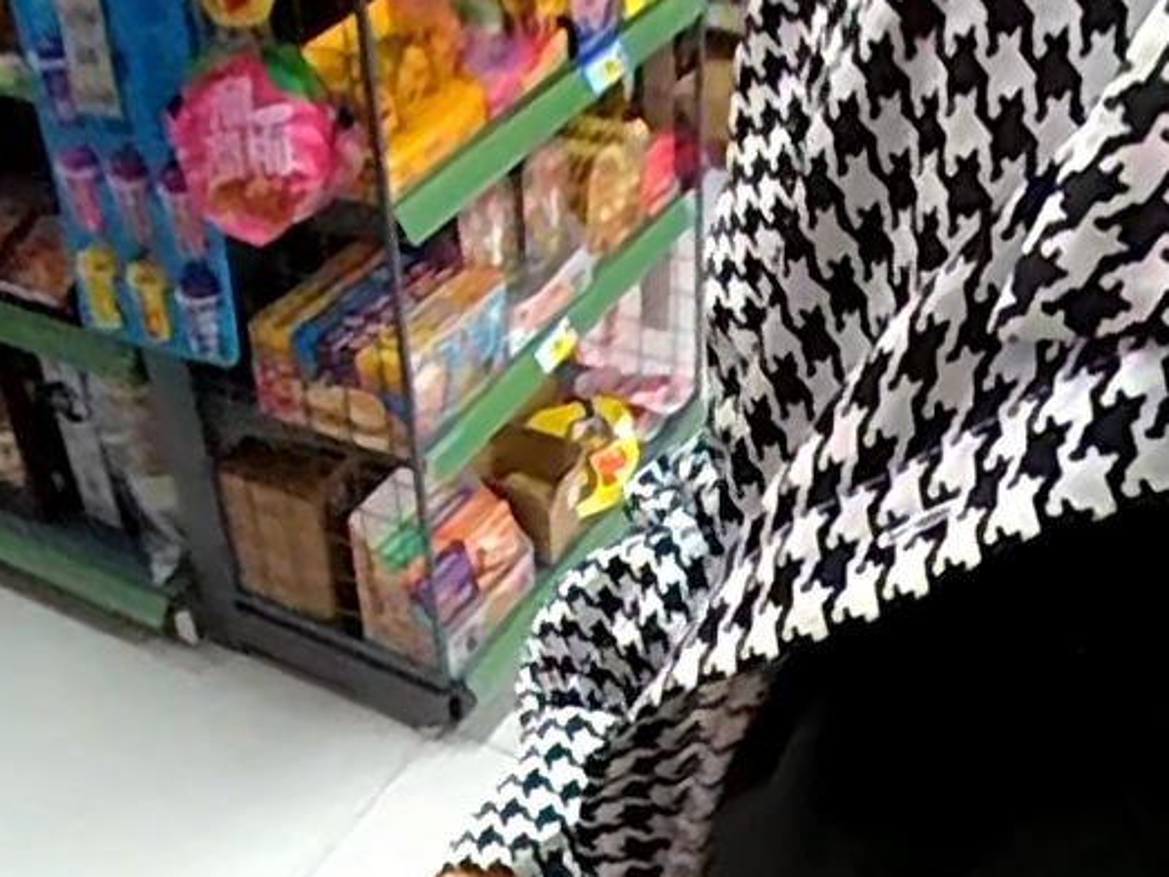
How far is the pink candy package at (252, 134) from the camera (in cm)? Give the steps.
Edges: (206, 65), (310, 219)
Actual span ~ 17.1 cm
Apparent span = sqrt((310 - 206)**2 + (219 - 65)**2) = 186 px
Focal length ~ 1400 px
Distance from the camera = focal length * actual span / apparent span = 1400 * 17.1 / 186 = 128.7 cm
